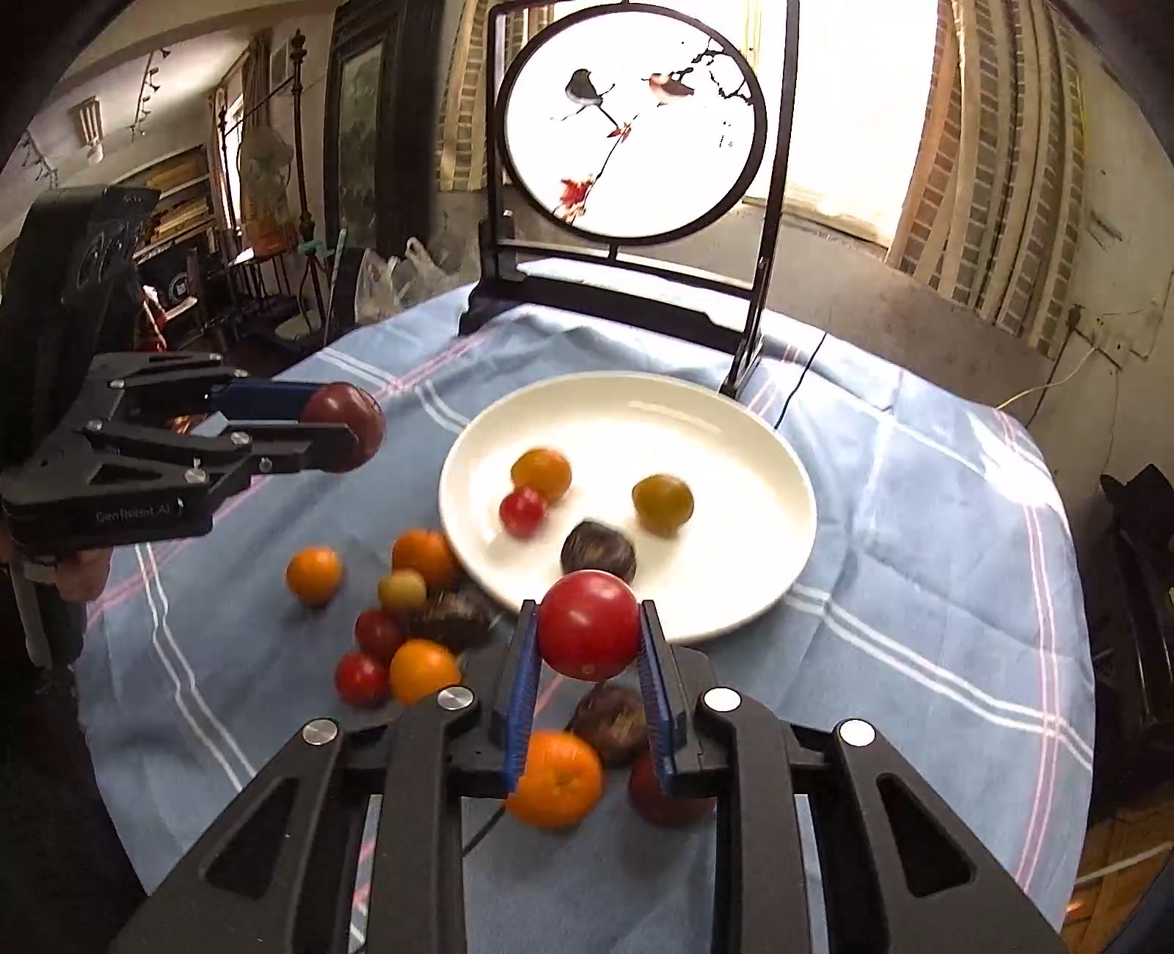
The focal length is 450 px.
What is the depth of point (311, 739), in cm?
5.8
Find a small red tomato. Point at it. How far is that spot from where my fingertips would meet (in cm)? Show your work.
Where the fingertips would meet: pixel (593, 624), depth ≈ 12.9 cm
Small red tomato: pixel (589, 626), depth ≈ 10.3 cm
Ahead = object depth - fingertip depth = 10.3 - 12.9 = -2.6 cm
Right of the fingertips ≈ -0.1 cm
Down from the fingertips ≈ -0.7 cm
Distance = √(ahead² + right² + down²) = √((-2.6)² + (-0.1)² + (-0.7)²) = 2.7 cm
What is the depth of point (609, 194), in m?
0.408
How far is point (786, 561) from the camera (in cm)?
25.8
